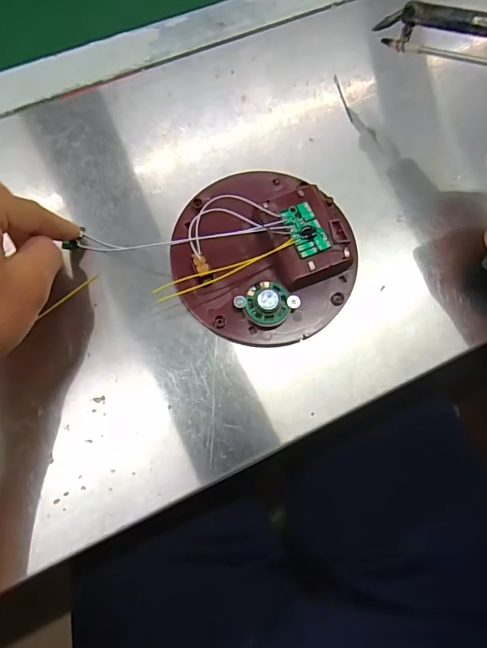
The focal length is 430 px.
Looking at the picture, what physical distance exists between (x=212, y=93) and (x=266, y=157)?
0.07 m

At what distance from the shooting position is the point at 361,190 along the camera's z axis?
31.2cm

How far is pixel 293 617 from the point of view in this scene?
34.8 cm

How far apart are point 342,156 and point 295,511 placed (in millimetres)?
314

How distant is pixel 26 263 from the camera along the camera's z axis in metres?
0.21

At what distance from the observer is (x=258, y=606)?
0.35 metres

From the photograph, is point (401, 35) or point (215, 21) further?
point (215, 21)

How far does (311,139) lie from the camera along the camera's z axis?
0.33m

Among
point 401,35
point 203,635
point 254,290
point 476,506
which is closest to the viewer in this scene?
point 254,290

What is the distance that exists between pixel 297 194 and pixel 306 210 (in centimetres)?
1.3

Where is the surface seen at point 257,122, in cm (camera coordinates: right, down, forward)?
(1.1, -15.2, 32.7)

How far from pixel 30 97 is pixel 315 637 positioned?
1.529ft

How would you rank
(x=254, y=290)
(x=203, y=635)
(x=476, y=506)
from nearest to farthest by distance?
(x=254, y=290), (x=203, y=635), (x=476, y=506)

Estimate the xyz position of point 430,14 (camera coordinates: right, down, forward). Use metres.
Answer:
(0.122, -0.202, 0.283)

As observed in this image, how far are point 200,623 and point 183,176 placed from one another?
0.34 m

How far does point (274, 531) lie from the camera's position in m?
0.40

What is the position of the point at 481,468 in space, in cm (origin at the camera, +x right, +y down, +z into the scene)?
(23.3, 14.1, 42.5)

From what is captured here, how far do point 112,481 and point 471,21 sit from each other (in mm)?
352

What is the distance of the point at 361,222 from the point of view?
309 mm

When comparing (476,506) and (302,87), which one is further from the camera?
(476,506)

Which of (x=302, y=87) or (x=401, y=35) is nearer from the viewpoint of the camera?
(x=401, y=35)

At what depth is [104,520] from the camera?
0.796ft

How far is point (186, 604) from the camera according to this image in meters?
0.34
